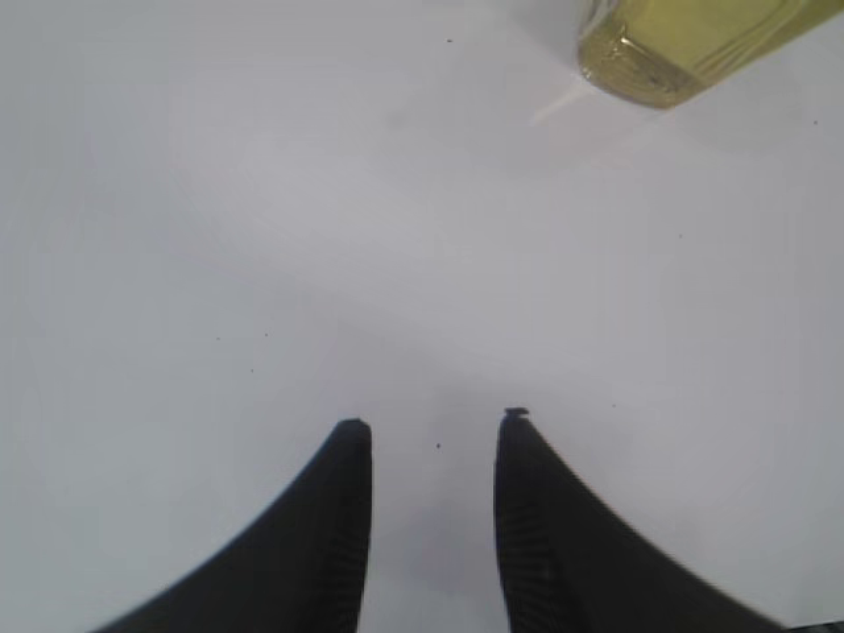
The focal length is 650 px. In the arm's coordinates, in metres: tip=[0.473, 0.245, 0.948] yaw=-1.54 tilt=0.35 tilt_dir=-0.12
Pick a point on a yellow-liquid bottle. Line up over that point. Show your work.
Yellow-liquid bottle: pixel (652, 52)
Going straight down, the gripper lands at: (407, 353)
Gap right in the picture: about 0.098 m
Gap up in the picture: about 0.129 m
Picture right, in the arm's axes = (cos(yaw), sin(yaw)) = (cos(-1.54), sin(-1.54)) = (0.031, -1.000)
Picture up, in the arm's axes = (-sin(yaw), cos(yaw)) = (1.000, 0.031)
Move = gap right * picture right + gap up * picture up = 0.098 * (0.031, -1.000) + 0.129 * (1.000, 0.031) = (0.132, -0.094) m
Goal = tip + move = (0.473, 0.245) + (0.132, -0.094) = (0.605, 0.151) m
Distance to move = sqrt(0.132^2 + (-0.094)^2) = 0.162 m
Already lined up (within 0.02 m)? 0.162 >= 0.02, so no
